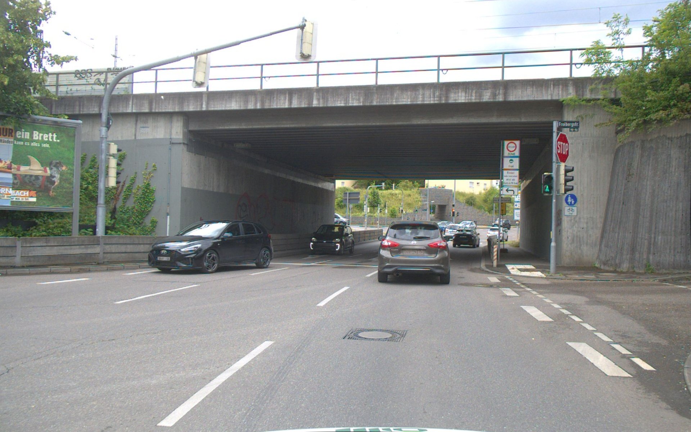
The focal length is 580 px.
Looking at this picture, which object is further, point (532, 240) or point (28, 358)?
point (532, 240)

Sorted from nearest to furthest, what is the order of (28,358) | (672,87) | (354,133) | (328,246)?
1. (28,358)
2. (672,87)
3. (354,133)
4. (328,246)

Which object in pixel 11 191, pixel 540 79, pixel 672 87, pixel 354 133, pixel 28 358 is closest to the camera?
pixel 28 358

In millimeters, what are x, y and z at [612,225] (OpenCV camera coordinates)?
(8435, 411, 18790)

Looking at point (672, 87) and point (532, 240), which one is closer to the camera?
point (672, 87)

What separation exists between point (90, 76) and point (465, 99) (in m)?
19.1

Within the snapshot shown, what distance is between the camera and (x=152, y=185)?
2363 cm

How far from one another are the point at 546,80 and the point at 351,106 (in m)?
6.91

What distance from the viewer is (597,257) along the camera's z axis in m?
19.8

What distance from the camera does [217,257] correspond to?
1616cm

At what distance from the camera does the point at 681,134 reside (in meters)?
16.9

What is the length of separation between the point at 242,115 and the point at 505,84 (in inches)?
401

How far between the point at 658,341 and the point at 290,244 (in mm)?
22654

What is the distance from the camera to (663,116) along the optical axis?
16.7 meters

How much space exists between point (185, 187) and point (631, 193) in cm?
1640

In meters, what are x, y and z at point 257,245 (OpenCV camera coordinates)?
(-2.93, 0.99, 18.10)

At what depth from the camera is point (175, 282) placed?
13476mm

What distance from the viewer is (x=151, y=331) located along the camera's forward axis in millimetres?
7650

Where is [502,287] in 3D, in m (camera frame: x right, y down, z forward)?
(3.52, 1.66, 13.53)

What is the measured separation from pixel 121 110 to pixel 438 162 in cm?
1711

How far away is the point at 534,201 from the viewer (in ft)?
104

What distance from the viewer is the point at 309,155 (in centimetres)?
3092

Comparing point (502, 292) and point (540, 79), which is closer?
point (502, 292)
